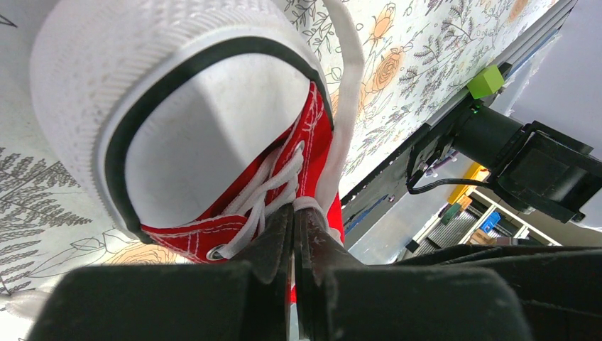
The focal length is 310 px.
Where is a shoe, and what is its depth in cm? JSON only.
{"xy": [195, 136], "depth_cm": 6.9}
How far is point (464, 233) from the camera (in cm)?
397.0
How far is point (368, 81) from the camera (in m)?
0.197
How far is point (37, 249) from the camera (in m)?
0.109
